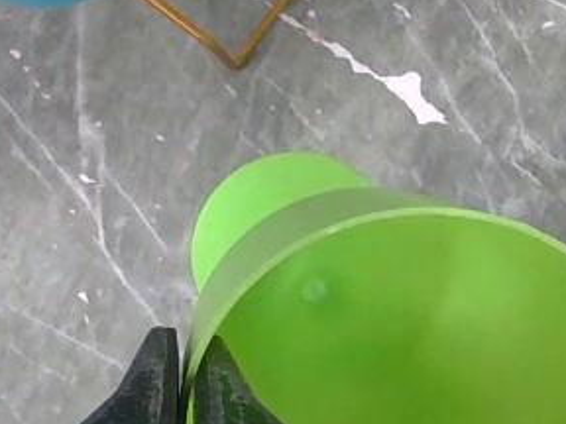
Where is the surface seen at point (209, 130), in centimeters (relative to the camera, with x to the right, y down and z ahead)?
(-4.1, -4.5, 42.6)

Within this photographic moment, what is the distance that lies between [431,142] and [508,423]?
273 mm

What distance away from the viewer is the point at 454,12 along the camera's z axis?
41.9 centimetres

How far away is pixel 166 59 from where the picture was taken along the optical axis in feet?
1.40

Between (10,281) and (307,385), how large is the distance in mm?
298

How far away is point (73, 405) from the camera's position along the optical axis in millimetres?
432

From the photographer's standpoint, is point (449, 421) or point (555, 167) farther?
point (555, 167)

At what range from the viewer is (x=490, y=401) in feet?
0.54

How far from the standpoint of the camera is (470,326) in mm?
171

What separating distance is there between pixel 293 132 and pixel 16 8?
0.17 metres

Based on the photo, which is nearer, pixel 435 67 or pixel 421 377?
pixel 421 377

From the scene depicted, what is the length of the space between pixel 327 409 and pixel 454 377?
1.19 inches

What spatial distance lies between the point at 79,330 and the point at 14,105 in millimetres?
135

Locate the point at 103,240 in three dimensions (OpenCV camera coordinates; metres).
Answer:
(-0.102, 0.016, 0.430)

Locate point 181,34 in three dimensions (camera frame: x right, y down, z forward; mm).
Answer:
(-56, -98, 426)

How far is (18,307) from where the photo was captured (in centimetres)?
43.3

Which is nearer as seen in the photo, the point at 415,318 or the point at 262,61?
the point at 415,318

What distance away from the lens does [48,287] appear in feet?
1.42

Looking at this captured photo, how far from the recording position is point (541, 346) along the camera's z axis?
0.15 metres

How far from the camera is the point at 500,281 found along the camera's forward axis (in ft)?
0.53
